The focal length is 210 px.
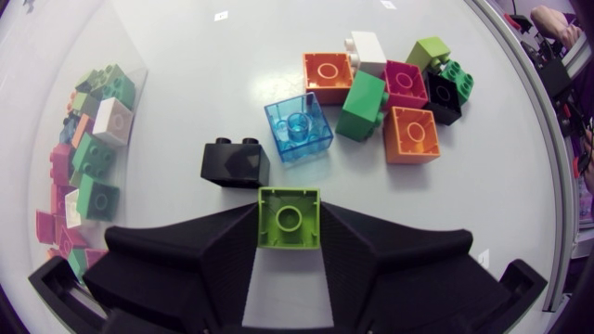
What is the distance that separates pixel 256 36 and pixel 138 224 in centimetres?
19.0

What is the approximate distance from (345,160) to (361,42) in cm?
8.2

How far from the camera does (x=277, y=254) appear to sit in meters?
0.116

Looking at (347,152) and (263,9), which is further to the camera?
(263,9)

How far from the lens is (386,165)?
0.129m

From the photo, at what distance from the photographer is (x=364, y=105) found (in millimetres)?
109

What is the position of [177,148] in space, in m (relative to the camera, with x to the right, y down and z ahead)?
(-0.082, -0.002, 0.142)

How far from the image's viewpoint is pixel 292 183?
0.129 meters

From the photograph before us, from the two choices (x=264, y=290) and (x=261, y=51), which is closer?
(x=264, y=290)

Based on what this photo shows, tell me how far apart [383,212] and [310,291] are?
0.067m

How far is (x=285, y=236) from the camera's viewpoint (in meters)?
0.106

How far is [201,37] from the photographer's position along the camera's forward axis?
180 mm

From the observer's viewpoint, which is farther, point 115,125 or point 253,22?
point 253,22

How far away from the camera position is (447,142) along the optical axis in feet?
0.429

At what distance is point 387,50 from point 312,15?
8.2 cm

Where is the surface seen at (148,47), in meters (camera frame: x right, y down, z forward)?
(-0.164, -0.122, 0.186)

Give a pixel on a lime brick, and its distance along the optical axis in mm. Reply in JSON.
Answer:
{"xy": [289, 209], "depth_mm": 105}

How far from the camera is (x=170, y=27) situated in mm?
194
